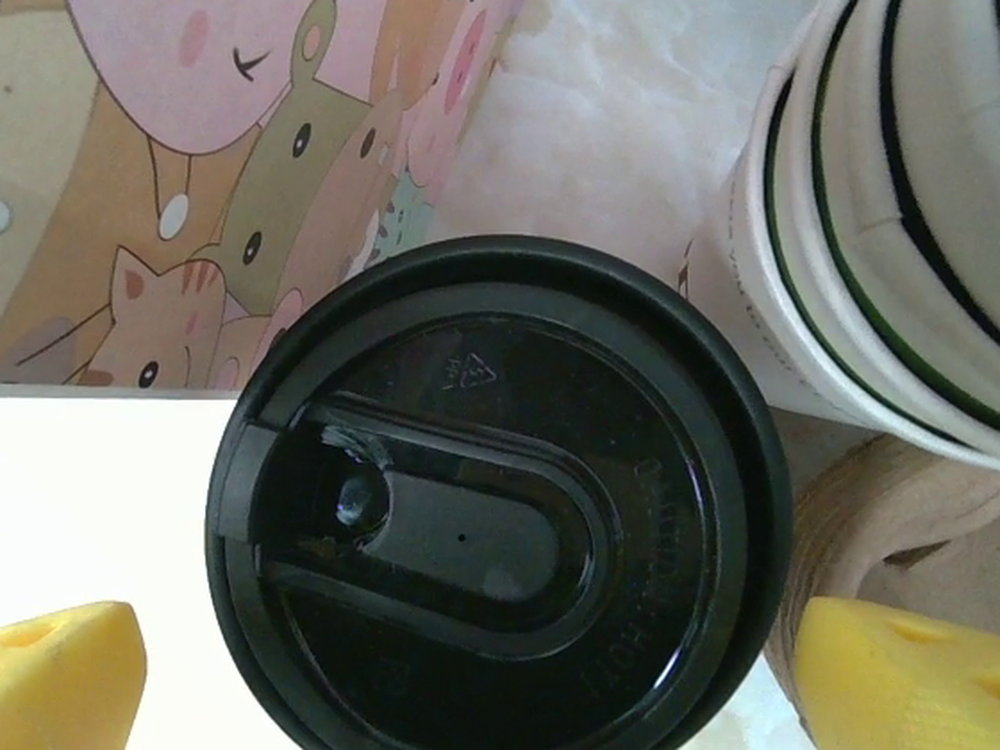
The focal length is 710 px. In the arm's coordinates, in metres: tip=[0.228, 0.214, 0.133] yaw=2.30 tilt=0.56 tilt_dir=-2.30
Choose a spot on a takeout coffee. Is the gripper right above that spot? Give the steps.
Takeout coffee: pixel (493, 533)
Spot straight below the gripper: (475, 618)
Gap right in the image: about 0.003 m
Gap up in the image: about 0.012 m
Image right, in the arm's axes = (cos(yaw), sin(yaw)) = (cos(2.30), sin(2.30)) = (-0.666, 0.746)
Image up, in the arm's axes = (-sin(yaw), cos(yaw)) = (-0.746, -0.666)
Move = gap right * image right + gap up * image up = 0.003 * (-0.666, 0.746) + 0.012 * (-0.746, -0.666) = (-0.011, -0.006) m
New position = tip + move = (0.228, 0.214) + (-0.011, -0.006) = (0.217, 0.208) m
Length of the move = sqrt((-0.011)^2 + (-0.006)^2) = 0.013 m
Lined up (within 0.02 m)? 0.013 < 0.02, so yes
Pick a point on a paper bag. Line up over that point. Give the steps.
Paper bag: pixel (216, 131)
Spot straight below the gripper: (475, 618)
Gap right in the image: about -0.027 m
Gap up in the image: about 0.061 m
Image right, in the arm's axes = (cos(yaw), sin(yaw)) = (cos(2.30), sin(2.30)) = (-0.666, 0.746)
Image up, in the arm's axes = (-sin(yaw), cos(yaw)) = (-0.746, -0.666)
Move = gap right * image right + gap up * image up = -0.027 * (-0.666, 0.746) + 0.061 * (-0.746, -0.666) = (-0.028, -0.061) m
New position = tip + move = (0.228, 0.214) + (-0.028, -0.061) = (0.200, 0.153) m
Length of the move = sqrt((-0.028)^2 + (-0.061)^2) = 0.067 m
Lined up before the move (within 0.02 m)? 0.067 >= 0.02, so no
